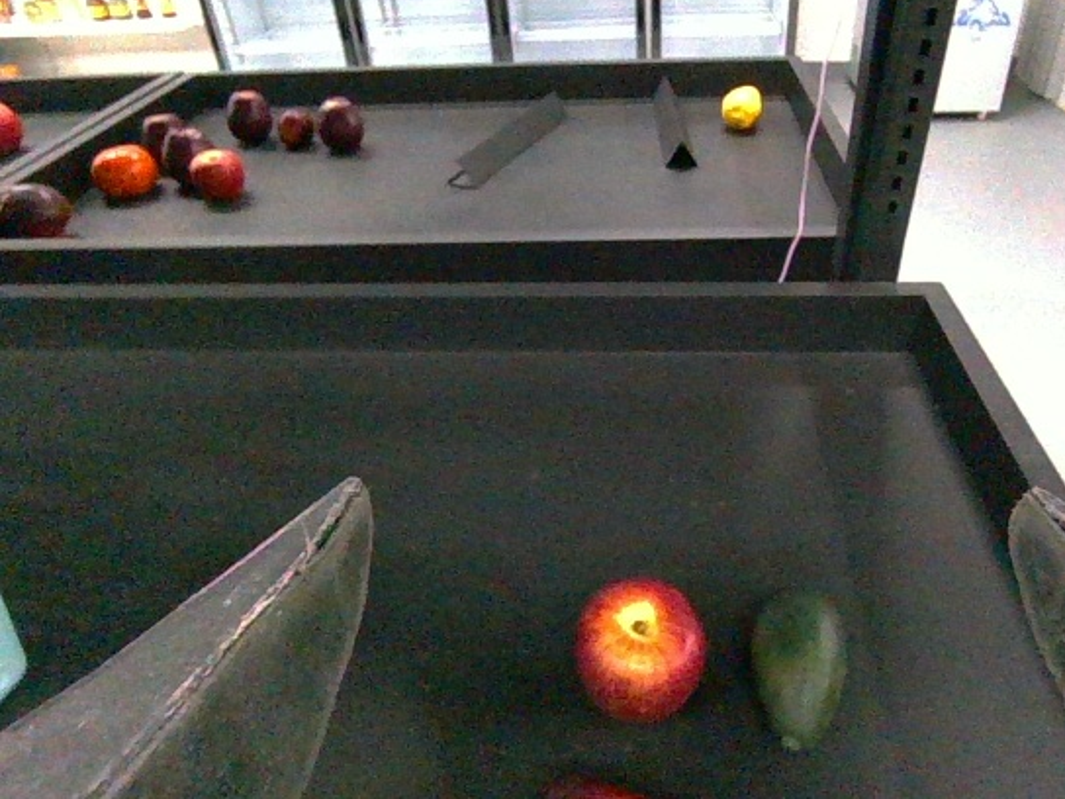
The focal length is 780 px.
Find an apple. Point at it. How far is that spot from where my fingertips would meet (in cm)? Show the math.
Where the fingertips would meet: at (688, 513), depth ~ 10.0 cm
Apple: at (643, 651), depth ~ 45.5 cm
Forward = object depth - fingertip depth = 45.5 - 10.0 = 35.5 cm
Right of the fingertips ~ 0.1 cm
Down from the fingertips ~ 16.1 cm
Straight-line distance = sqrt(forward**2 + right**2 + down**2) = sqrt(35.5**2 + 0.1**2 + 16.1**2) = 39.0 cm
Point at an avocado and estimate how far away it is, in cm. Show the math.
Position in the image: (801, 666)
Edge pixels: (792, 588), (810, 748)
Span in pixels = sqrt((810 - 792)**2 + (748 - 588)**2) = 161 px
Physical span ~ 9.5 cm
Depth = focal length * physical span / span in pixels = 780 * 9.5 / 161 = 46.0 cm
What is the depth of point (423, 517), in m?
0.63
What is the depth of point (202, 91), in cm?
145.5
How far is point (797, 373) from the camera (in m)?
0.78
